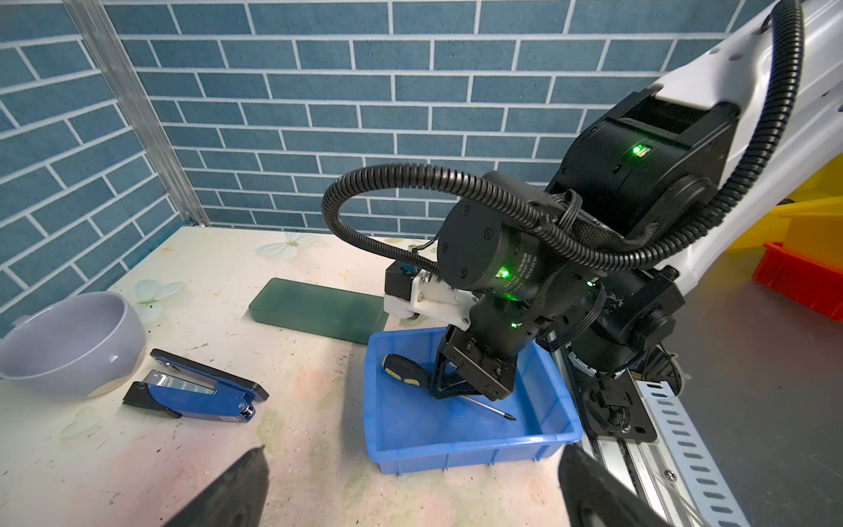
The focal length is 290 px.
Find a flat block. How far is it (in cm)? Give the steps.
Position in the image: (319, 308)
Edge pixels: (255, 297), (385, 323)
Span in pixels = sqrt((385 - 255)^2 + (323 - 297)^2) = 133 px
Physical span: about 19.8 cm
Distance from the camera = focal length * physical span / span in pixels = 290 * 19.8 / 133 = 43.2 cm
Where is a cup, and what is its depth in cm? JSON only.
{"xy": [68, 346], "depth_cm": 35.8}
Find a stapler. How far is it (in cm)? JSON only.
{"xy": [196, 393], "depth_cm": 32.8}
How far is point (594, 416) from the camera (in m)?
0.328
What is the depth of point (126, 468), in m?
0.300
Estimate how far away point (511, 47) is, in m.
0.441
